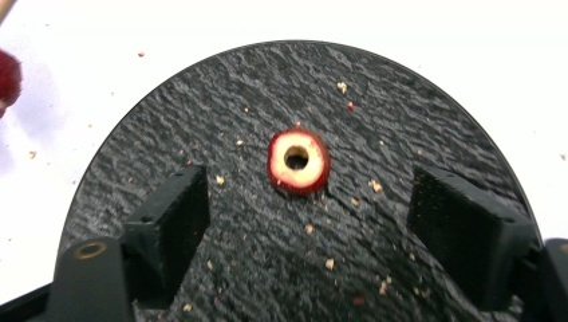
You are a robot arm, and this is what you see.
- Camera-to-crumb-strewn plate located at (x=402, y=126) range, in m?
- 0.138 metres
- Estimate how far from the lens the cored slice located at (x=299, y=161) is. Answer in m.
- 0.133 metres
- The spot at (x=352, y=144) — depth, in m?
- 0.143 metres
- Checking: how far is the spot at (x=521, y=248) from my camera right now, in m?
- 0.063 metres
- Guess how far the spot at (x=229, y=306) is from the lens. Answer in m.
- 0.134 metres
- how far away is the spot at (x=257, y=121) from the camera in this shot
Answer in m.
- 0.152 metres
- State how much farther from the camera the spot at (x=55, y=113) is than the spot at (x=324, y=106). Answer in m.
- 0.039 metres
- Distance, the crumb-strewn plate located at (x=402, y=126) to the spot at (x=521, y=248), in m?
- 0.083 metres
